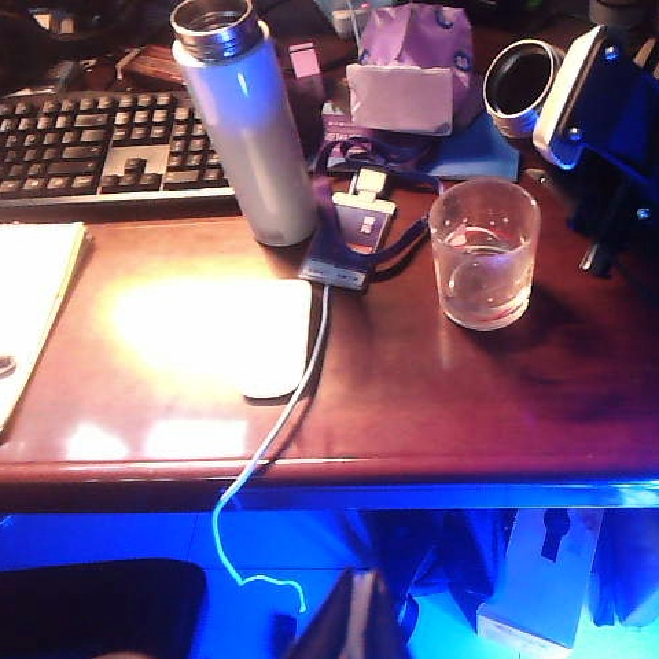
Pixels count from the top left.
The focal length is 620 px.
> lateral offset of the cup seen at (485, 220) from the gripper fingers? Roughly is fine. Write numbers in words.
Right fifty-four millimetres.
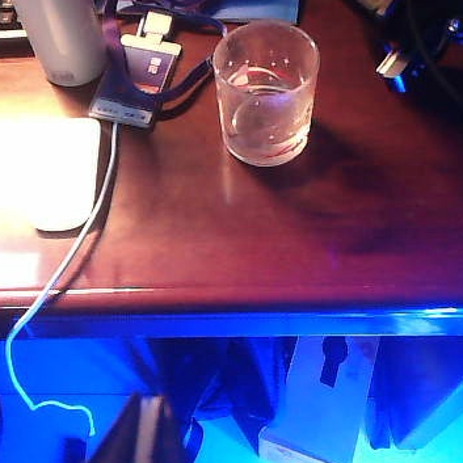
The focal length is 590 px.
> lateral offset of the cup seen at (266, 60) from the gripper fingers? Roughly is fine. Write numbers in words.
Right fifty-four millimetres.
